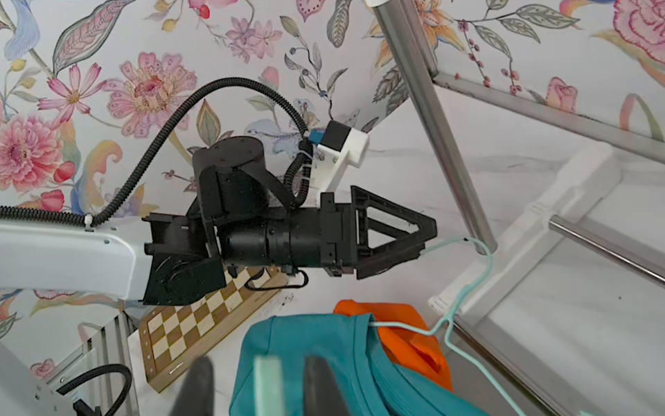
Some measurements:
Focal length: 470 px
Checking the spot at pixel (415, 414) against the spot at pixel (503, 183), the one with less depth is the spot at pixel (415, 414).
Comparing the spot at pixel (161, 375) and the spot at pixel (553, 339), the more distant object is the spot at pixel (161, 375).
Measured in 3D, the distance from the spot at pixel (415, 414) to the spot at pixel (161, 375) is 16.7 in.
